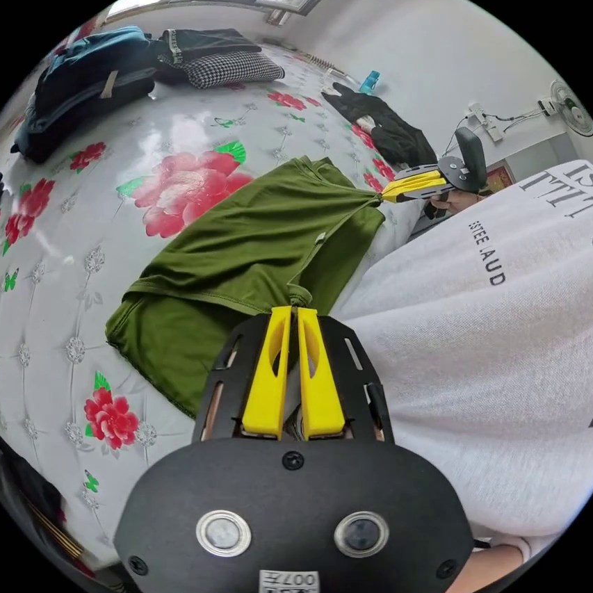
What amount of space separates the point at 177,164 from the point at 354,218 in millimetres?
355

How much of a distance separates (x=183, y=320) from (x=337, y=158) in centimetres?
53.2

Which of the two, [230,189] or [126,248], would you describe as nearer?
[126,248]

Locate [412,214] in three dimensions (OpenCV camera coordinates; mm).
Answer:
(401, -291, 585)

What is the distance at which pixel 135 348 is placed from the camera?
0.576 ft

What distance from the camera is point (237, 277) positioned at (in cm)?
25.3

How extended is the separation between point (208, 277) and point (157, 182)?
19.6 cm

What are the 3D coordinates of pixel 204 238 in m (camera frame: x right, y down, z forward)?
(-0.124, -0.080, 0.243)

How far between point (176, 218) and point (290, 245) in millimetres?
176

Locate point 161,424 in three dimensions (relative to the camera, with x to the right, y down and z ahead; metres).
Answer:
(-0.166, 0.152, 0.172)

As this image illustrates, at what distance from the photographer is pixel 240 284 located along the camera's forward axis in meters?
0.252

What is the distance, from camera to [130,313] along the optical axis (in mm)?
180

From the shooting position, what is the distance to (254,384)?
0.072m

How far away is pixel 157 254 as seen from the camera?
21.8 cm

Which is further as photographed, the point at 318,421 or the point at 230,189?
the point at 230,189

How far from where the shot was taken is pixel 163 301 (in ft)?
0.688

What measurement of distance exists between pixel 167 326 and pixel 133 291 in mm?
62

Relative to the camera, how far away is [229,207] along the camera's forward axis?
0.266 meters

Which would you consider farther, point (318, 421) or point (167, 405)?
point (167, 405)

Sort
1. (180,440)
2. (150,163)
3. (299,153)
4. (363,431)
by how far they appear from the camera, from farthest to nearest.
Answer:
(299,153) → (150,163) → (180,440) → (363,431)

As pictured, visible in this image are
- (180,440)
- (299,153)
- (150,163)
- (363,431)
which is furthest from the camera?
(299,153)

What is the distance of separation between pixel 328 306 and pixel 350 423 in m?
0.256

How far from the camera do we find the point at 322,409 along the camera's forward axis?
6.4cm
